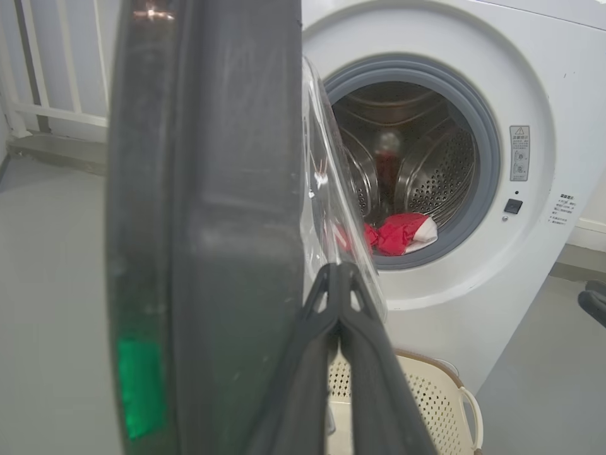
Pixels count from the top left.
> how much deeper in the frame is the point at [367, 181] than the point at [95, 379]
Answer in centimetres.
20.0 cm.
> Range to the point at [545, 163] (centimetres)?
41.2 cm.
> depth of the point at [106, 54]
Answer in centimetres.
142.8 cm.
> Is the point at [395, 33] out past 20 cm from the camera? Yes or no?
Yes.
> Going by depth from the camera, is the point at [54, 368] the nearer one relative to the point at [62, 321]? Yes or no?
Yes.
> Distance from the point at [95, 379] to the point at [106, 54] (centimetres)?
138.4 cm.
